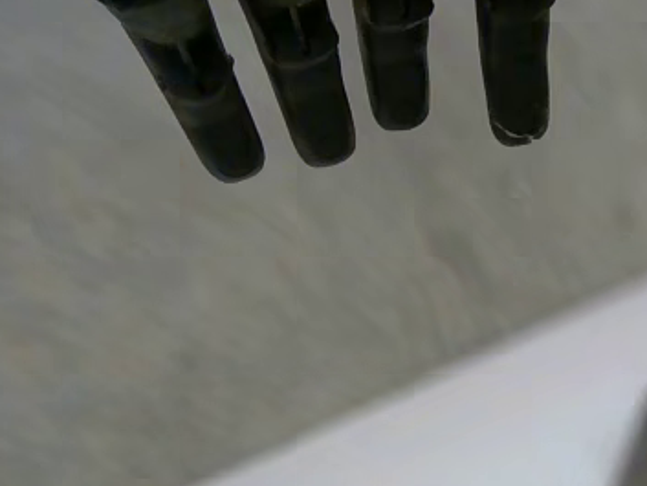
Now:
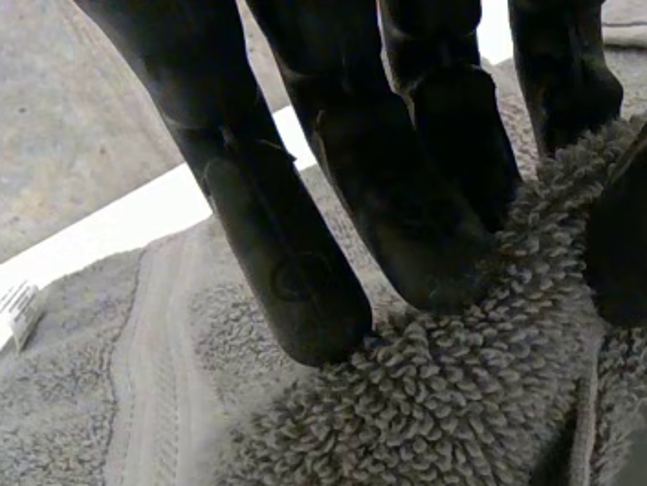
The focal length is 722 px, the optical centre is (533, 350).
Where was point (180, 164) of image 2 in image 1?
[459, 364]
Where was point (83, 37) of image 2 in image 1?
[408, 252]
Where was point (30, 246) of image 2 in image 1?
[322, 427]
